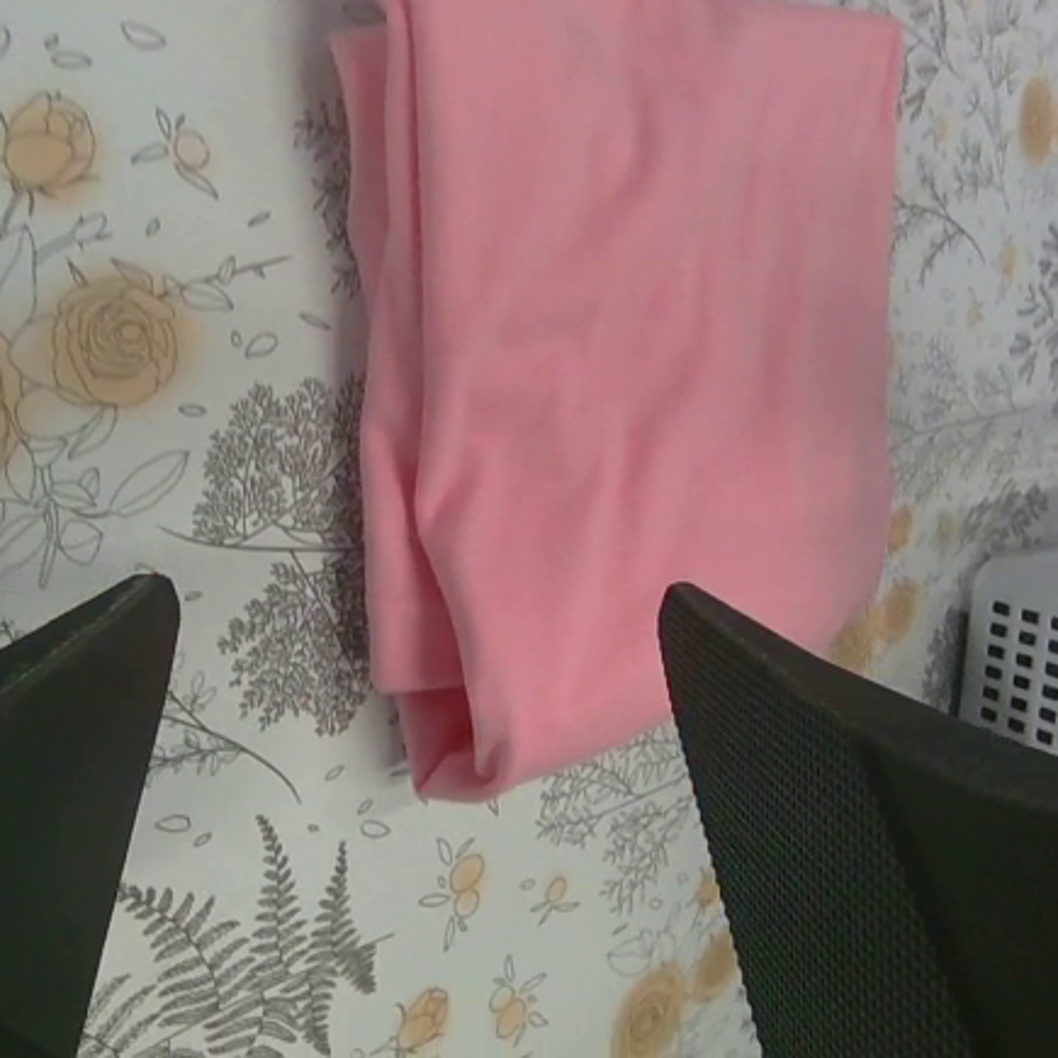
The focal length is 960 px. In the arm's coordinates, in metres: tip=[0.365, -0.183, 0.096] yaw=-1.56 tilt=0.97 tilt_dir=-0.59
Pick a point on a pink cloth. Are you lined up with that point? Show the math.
Pink cloth: at (623, 181)
Spot straight below the gripper: (181, 528)
Offset right in the picture ~ 0.107 m
Offset up in the picture ~ 0.082 m
Picture right, in the arm's axes = (cos(yaw), sin(yaw)) = (cos(-1.56), sin(-1.56)) = (0.011, -1.000)
Picture up, in the arm's axes = (-sin(yaw), cos(yaw)) = (1.000, 0.011)
Move = offset right * picture right + offset up * picture up = 0.107 * (0.011, -1.000) + 0.082 * (1.000, 0.011) = (0.083, -0.106) m
Target = tip + move = (0.365, -0.183) + (0.083, -0.106) = (0.448, -0.289) m
Distance to move = sqrt(0.083**2 + (-0.106)**2) = 0.135 m
Lined up (within 0.02 m)? 0.135 >= 0.02, so no
